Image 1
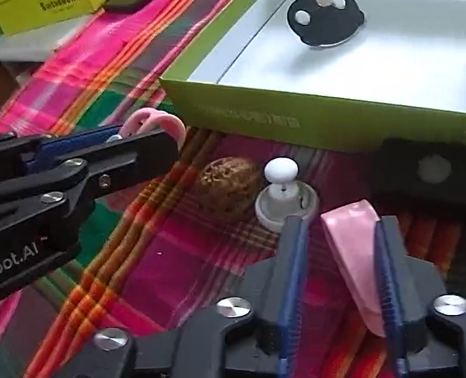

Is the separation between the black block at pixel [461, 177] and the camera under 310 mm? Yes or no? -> Yes.
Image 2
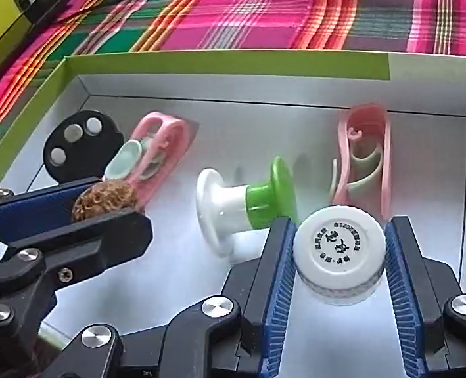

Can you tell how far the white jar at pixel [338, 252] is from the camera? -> 108 mm.
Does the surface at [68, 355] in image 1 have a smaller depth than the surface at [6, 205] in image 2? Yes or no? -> No.
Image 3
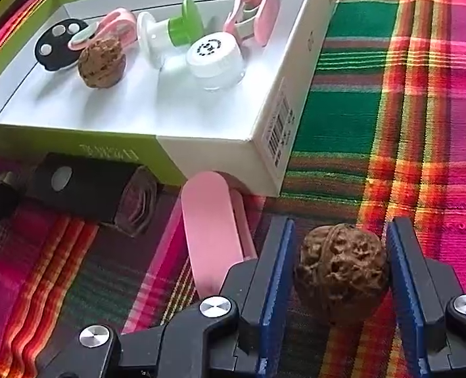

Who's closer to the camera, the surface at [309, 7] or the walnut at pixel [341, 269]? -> The walnut at pixel [341, 269].
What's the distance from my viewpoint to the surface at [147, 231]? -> 170 mm.
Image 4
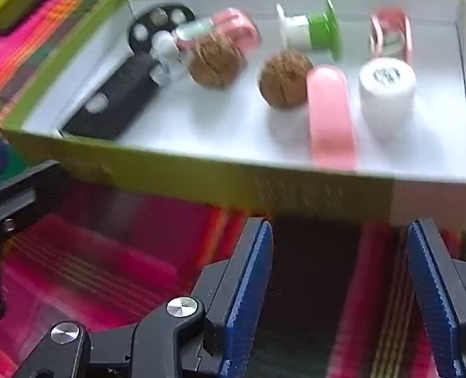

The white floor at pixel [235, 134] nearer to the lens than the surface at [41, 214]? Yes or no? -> No.
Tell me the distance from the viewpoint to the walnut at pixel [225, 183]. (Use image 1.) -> 163 mm.
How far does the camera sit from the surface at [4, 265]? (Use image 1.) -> 94 mm.
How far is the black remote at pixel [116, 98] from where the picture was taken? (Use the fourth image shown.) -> 203 mm.
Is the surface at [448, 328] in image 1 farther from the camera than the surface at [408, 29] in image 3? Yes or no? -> No.
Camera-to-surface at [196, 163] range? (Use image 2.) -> 195 mm.
